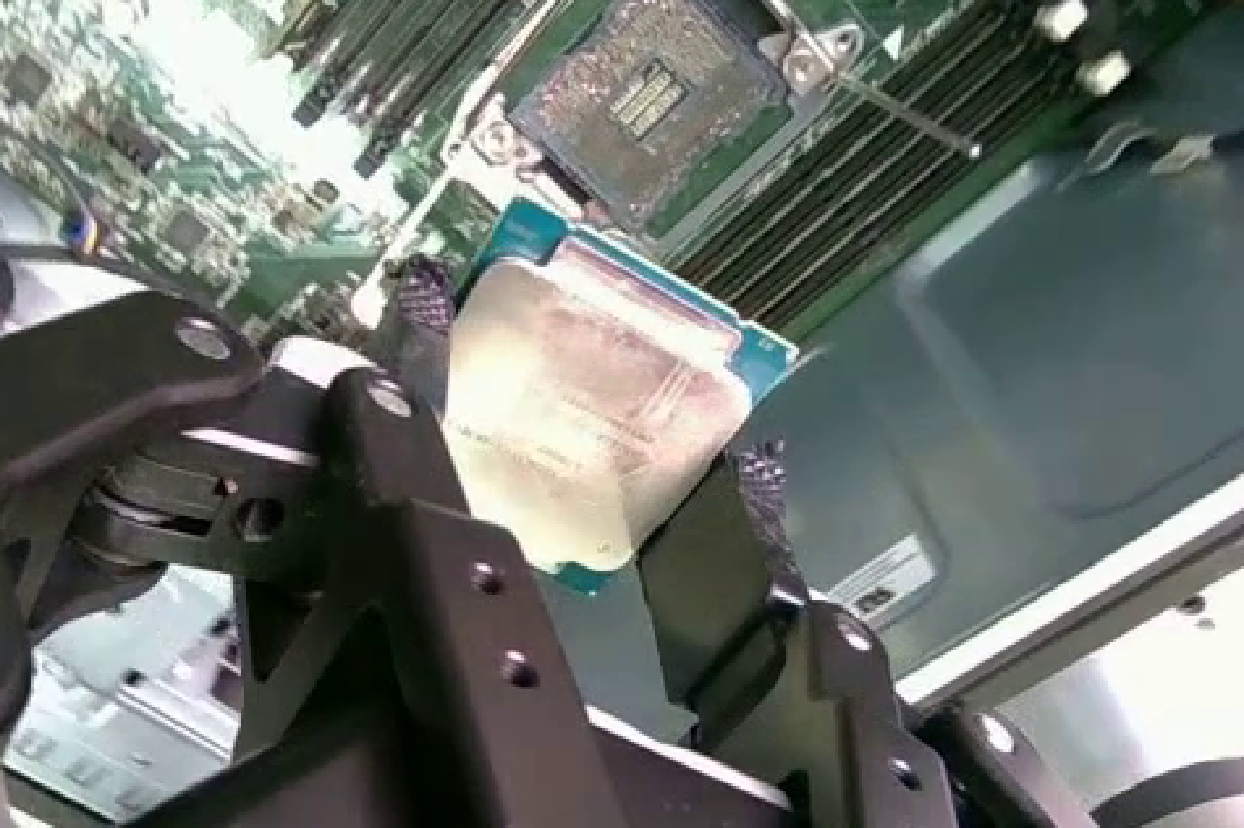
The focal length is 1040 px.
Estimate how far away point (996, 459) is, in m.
0.239
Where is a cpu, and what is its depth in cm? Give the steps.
Position in the image: (595, 407)
Edges: (452, 330), (700, 476)
Span in pixels = sqrt((700 - 452)^2 + (476 - 330)^2) = 288 px
Actual span ≈ 4.1 cm
Depth = focal length * actual span / span in pixels = 1040 * 4.1 / 288 = 14.8 cm
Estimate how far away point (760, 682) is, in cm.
12.1
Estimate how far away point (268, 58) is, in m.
0.284
